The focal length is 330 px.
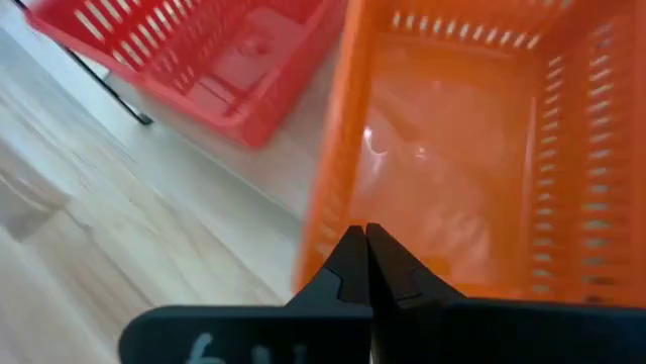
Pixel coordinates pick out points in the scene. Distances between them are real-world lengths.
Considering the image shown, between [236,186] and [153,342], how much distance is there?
193 millimetres

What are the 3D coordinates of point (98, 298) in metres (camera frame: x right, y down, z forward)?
(-0.142, 0.071, 0.201)

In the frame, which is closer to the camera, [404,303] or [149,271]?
[404,303]

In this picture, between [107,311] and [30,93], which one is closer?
[107,311]

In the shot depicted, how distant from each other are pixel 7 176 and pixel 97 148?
0.061 m

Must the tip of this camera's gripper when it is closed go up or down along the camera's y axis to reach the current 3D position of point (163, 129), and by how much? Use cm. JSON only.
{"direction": "up", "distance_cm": 5.8}

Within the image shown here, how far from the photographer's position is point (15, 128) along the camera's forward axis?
0.776 feet

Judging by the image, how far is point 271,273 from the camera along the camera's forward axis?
20.6cm

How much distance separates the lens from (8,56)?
0.256 meters

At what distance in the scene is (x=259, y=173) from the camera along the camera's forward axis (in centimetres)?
18.6

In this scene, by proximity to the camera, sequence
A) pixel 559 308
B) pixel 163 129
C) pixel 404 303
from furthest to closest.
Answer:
pixel 163 129 > pixel 404 303 > pixel 559 308

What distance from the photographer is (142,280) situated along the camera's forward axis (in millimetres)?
204

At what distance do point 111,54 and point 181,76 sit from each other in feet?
0.139

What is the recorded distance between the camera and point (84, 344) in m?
0.192

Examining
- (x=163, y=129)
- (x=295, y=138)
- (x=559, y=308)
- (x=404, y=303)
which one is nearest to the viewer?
(x=559, y=308)

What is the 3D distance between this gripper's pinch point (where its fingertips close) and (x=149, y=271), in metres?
0.161

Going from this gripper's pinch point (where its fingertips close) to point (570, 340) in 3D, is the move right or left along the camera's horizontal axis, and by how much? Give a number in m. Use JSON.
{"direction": "right", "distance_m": 0.017}

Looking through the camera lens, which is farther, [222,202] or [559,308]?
[222,202]

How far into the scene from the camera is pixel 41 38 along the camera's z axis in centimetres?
26.2

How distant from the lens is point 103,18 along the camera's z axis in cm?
16.7

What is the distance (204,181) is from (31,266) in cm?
11.8

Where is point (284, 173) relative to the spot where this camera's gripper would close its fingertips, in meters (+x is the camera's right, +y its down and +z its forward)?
(-0.035, -0.025, 0.077)

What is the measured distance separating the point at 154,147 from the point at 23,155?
0.093 m

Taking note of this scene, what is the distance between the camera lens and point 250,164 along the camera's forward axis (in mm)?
188

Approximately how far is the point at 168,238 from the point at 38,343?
9.2 centimetres

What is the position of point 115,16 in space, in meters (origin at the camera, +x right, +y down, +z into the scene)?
(-0.111, -0.088, 0.170)

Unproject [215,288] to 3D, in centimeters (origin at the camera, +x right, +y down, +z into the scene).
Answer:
(-7.0, 6.5, 20.3)
